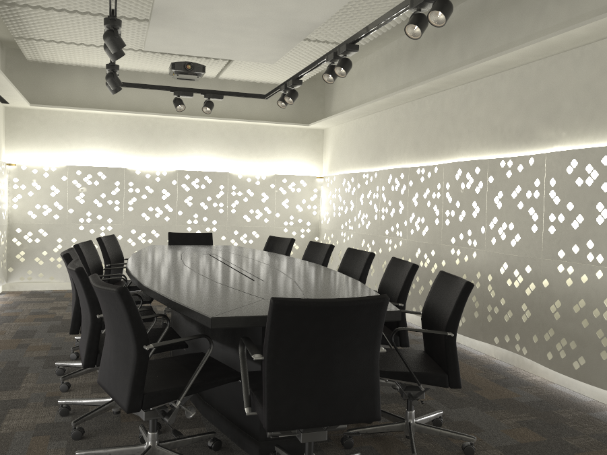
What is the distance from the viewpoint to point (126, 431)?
2751 mm

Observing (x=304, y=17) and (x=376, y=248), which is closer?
(x=304, y=17)

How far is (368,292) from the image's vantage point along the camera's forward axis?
9.03 feet

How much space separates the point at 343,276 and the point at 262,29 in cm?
167

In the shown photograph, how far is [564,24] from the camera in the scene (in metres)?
3.58

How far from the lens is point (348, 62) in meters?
3.80

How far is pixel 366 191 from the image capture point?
6.23m

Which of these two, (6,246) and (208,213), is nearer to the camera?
(6,246)

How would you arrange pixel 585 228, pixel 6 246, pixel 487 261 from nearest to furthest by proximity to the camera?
pixel 585 228 → pixel 487 261 → pixel 6 246

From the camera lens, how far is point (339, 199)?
22.8 feet

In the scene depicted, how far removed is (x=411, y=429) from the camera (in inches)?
102

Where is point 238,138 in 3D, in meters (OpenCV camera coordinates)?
(-0.80, -1.10, 7.39)

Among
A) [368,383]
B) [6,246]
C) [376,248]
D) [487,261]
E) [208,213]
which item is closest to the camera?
[368,383]

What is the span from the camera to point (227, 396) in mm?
2716

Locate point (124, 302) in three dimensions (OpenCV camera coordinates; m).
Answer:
(-0.62, 0.26, 2.07)

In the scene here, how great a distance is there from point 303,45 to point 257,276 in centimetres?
291

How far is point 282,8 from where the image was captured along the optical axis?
3.35 m

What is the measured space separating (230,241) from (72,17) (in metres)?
3.23

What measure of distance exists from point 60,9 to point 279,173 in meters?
3.47

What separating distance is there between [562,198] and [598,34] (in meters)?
0.92

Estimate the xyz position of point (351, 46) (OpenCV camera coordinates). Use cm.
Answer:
(30, -113, 370)

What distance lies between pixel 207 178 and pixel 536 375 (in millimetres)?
4673

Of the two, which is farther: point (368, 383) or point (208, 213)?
point (208, 213)
